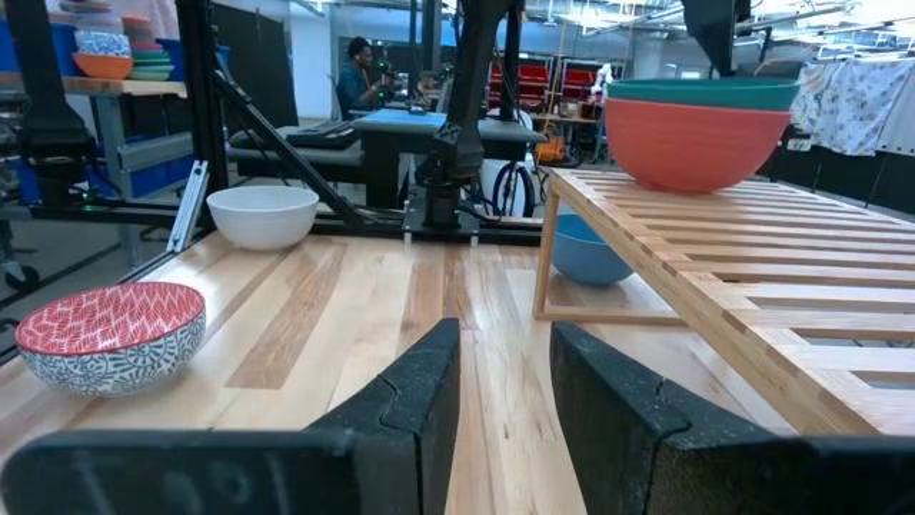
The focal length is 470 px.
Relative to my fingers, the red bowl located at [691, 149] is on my right.
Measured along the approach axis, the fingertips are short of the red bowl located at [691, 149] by 0.267 metres.
